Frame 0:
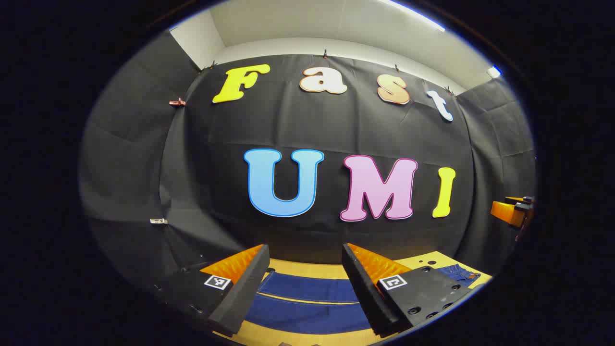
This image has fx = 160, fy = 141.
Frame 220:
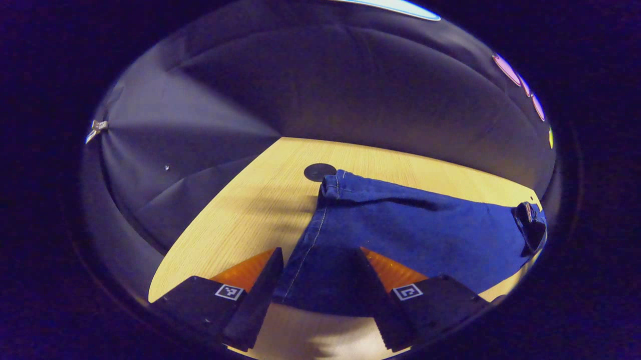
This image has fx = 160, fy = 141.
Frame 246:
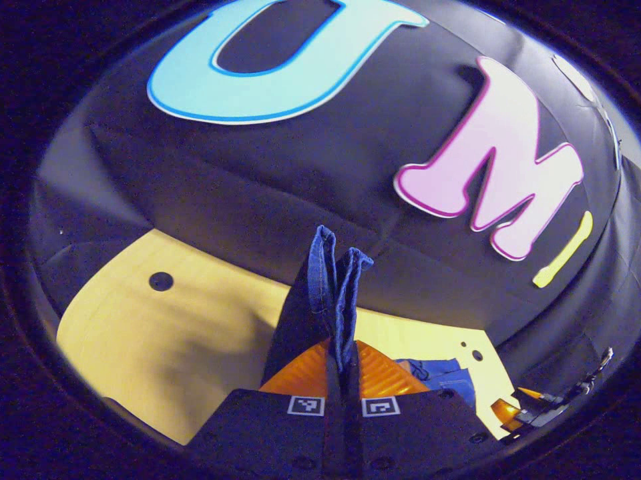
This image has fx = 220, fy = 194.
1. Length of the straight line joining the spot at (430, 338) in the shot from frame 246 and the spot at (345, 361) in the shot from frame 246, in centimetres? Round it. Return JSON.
{"value_cm": 52}
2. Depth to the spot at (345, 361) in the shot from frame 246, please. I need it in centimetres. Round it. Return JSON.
{"value_cm": 11}
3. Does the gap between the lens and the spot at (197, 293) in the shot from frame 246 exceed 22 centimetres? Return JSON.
{"value": true}
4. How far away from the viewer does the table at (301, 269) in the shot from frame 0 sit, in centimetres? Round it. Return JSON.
{"value_cm": 64}
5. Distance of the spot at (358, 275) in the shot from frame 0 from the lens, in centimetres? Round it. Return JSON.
{"value_cm": 8}
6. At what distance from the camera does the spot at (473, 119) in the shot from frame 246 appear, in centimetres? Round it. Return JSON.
{"value_cm": 17}
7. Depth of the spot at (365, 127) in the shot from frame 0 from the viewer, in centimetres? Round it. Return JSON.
{"value_cm": 60}
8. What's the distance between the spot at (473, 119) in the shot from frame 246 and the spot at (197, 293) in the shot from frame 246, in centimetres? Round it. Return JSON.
{"value_cm": 54}
